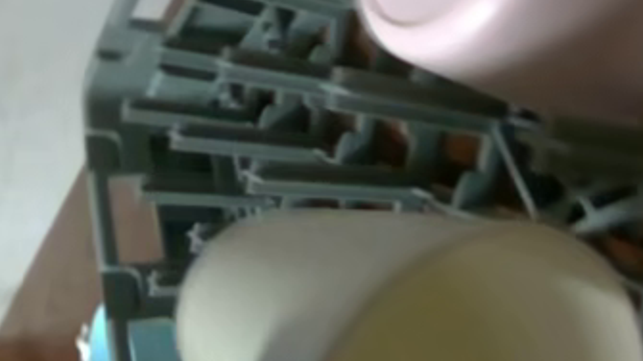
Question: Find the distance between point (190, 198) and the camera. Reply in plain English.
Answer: That's 13.3 in.

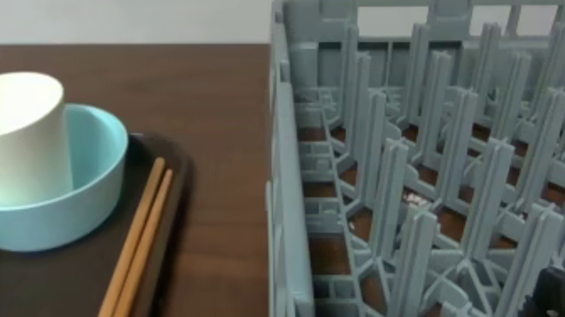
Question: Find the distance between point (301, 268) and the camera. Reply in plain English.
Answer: That's 7.7 in.

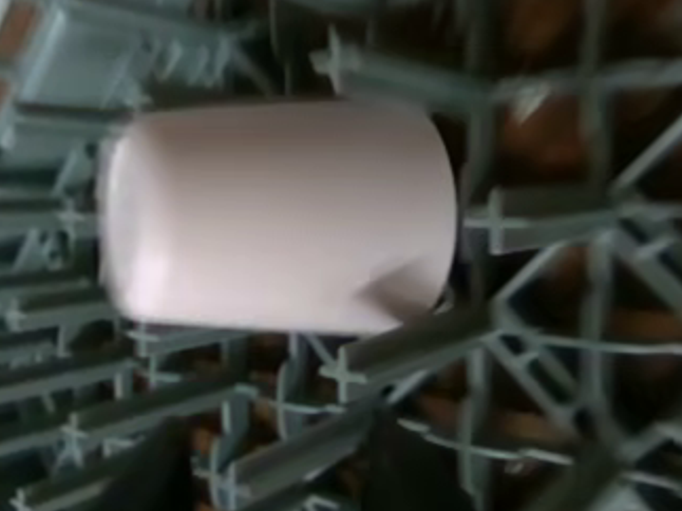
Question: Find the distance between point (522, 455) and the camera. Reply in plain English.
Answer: That's 8.9 in.

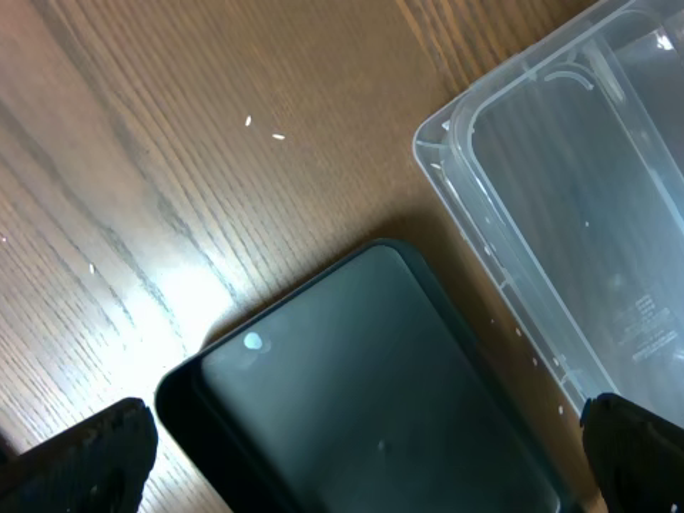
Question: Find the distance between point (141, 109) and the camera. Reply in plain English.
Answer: That's 11.8 in.

